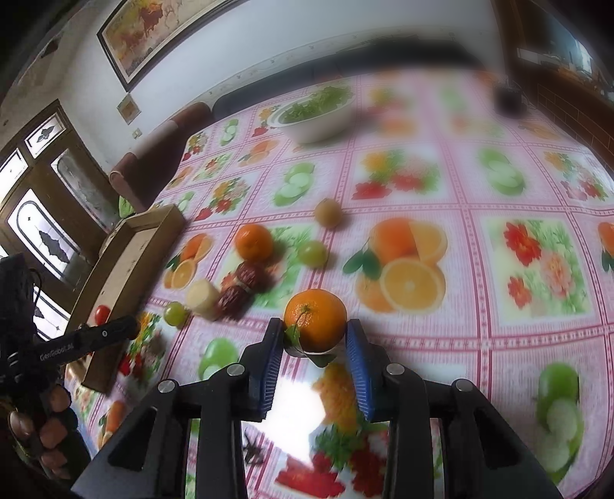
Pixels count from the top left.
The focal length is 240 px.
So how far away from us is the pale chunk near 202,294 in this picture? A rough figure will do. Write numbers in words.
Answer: eighteen centimetres
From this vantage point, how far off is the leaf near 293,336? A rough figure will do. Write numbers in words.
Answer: eleven centimetres
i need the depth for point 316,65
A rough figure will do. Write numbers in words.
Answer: one hundred seven centimetres
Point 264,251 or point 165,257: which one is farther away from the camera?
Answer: point 165,257
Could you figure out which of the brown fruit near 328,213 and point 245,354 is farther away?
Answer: the brown fruit near 328,213
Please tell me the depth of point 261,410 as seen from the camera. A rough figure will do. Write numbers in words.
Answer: seven centimetres
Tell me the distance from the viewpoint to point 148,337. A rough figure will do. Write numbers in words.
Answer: twenty-one centimetres
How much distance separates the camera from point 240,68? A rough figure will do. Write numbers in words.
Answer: one hundred twenty-six centimetres
